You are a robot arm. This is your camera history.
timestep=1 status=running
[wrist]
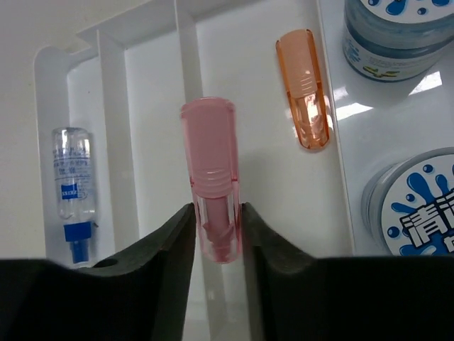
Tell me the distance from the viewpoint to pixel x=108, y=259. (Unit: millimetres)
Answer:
about 79 mm
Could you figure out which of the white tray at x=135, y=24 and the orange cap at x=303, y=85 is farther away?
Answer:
the white tray
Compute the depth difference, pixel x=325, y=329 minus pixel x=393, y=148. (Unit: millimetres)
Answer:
about -157 mm
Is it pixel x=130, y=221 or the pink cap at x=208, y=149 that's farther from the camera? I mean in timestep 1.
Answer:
pixel x=130, y=221
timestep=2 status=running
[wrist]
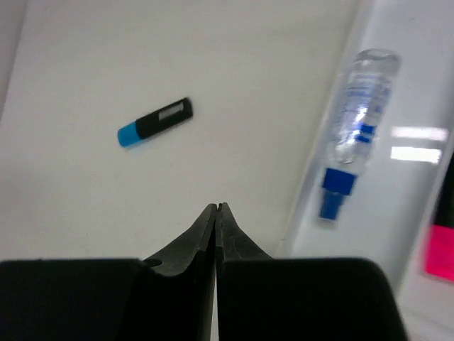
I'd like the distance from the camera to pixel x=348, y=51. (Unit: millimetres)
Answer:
about 235 mm
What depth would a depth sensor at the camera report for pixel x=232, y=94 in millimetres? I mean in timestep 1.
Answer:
about 229 mm
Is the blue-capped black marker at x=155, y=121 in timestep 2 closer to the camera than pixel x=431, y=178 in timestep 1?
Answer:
nope
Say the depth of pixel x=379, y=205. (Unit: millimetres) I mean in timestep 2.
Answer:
about 209 mm
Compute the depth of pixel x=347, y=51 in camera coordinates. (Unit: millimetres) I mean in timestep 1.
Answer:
about 184 mm
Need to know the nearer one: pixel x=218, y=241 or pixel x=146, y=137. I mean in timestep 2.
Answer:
pixel x=218, y=241
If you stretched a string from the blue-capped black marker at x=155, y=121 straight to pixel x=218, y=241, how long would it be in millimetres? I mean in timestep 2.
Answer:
about 250 mm
